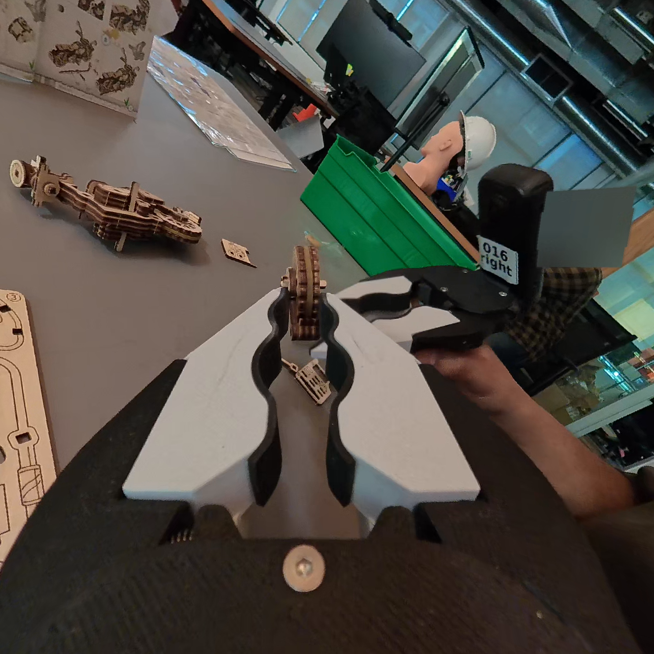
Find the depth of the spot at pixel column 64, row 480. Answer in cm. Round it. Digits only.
6

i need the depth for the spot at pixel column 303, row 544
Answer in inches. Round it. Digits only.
2

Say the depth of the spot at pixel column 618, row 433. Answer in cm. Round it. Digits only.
353

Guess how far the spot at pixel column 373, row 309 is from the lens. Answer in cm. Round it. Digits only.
28

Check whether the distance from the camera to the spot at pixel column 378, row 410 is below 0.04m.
nope

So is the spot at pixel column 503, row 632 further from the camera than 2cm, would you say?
yep

